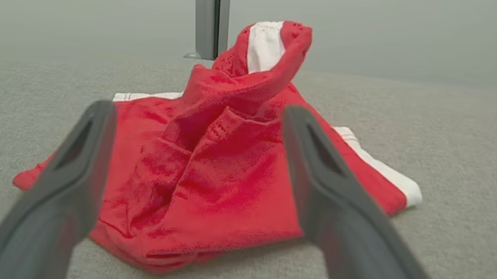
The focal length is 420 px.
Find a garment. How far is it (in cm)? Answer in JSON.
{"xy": [199, 194], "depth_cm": 24.7}
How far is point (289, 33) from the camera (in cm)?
27.5
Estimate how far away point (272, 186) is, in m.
0.26
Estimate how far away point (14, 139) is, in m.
0.34
